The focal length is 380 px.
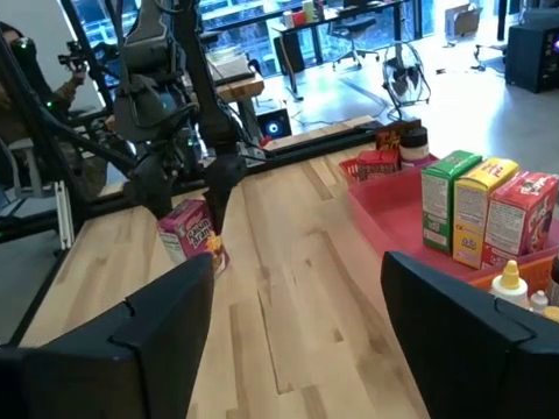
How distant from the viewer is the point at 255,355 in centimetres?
44.9

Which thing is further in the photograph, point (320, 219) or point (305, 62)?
point (305, 62)

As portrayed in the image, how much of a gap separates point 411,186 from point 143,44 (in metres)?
0.46

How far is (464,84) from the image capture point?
3.61 m

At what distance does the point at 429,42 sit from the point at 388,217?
16.931 feet

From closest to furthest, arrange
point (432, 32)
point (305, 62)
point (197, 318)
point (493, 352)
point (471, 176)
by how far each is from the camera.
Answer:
point (493, 352) < point (197, 318) < point (471, 176) < point (305, 62) < point (432, 32)

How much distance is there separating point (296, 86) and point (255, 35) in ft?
2.31

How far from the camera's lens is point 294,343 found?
0.45m

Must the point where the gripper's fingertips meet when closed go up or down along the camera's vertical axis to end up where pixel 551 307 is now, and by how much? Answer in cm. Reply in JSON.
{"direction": "down", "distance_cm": 7.2}

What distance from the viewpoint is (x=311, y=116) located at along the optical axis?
3.46m

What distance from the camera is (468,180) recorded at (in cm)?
44.6

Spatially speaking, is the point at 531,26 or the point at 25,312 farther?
the point at 531,26

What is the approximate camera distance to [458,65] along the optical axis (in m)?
4.11

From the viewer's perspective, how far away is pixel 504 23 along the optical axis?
13.413 feet

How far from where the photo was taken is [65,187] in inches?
32.14

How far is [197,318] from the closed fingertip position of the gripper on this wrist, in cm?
3.5

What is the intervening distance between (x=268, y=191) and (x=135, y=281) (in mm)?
323

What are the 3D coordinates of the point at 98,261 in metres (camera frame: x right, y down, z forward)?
(-0.341, 0.097, 0.703)

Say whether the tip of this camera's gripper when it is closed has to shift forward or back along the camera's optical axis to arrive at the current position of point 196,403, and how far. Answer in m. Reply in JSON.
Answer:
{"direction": "forward", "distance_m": 0.301}

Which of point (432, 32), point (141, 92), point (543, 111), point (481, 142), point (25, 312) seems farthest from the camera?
point (432, 32)

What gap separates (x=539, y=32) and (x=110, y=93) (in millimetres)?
3093

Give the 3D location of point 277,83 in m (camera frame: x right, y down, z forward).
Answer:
(-0.023, -1.493, 4.472)

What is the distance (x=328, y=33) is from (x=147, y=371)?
4968mm

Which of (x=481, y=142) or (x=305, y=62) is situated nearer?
(x=481, y=142)

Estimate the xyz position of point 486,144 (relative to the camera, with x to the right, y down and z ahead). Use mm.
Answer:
(1363, -427, 2519)

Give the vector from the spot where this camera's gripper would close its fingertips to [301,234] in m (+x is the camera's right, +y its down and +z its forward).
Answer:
(0.028, 0.024, 0.535)

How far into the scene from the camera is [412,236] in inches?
22.72
